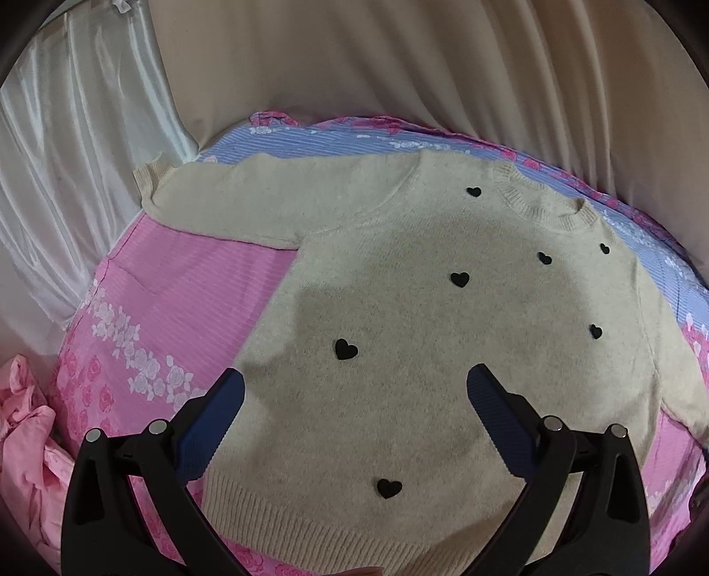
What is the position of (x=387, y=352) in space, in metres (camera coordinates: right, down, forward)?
(0.029, 0.053, 0.228)

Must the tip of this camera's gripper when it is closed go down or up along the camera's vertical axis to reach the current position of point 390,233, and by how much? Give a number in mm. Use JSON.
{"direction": "up", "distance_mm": 95}

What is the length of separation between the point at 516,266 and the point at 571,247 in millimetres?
108

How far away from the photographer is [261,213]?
31.7 cm

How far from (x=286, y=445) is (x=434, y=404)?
0.13 meters

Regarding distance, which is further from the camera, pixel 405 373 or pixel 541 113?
pixel 541 113

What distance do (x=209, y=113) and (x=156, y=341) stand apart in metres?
0.41

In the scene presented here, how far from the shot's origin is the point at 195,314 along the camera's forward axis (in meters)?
0.27

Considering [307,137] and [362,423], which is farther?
[307,137]

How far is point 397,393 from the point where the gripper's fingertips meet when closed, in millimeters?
102

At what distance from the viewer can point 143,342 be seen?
0.831ft

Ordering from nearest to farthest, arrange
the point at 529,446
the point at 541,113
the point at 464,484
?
the point at 529,446
the point at 464,484
the point at 541,113

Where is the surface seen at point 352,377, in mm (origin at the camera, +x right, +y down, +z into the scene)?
(0, 73, 219)

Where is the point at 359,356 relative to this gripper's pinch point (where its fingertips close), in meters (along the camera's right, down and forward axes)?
(0.006, 0.021, 0.097)

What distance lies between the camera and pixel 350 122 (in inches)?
17.25

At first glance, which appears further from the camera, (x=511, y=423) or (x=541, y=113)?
(x=541, y=113)

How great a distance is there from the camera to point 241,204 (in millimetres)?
330

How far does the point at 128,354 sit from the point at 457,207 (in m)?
0.45

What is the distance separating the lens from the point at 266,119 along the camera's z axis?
1.539 ft

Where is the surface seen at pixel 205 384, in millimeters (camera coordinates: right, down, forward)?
(-145, 93, 230)

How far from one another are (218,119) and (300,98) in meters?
0.17

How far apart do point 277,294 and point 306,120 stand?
420mm

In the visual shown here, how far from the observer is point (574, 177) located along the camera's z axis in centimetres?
33.7

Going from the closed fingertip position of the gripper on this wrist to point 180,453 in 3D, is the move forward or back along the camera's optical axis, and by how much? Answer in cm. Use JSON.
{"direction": "back", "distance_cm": 7.4}

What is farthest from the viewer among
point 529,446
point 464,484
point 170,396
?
point 170,396

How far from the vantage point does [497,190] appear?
31.0 centimetres

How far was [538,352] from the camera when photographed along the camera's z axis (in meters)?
0.22
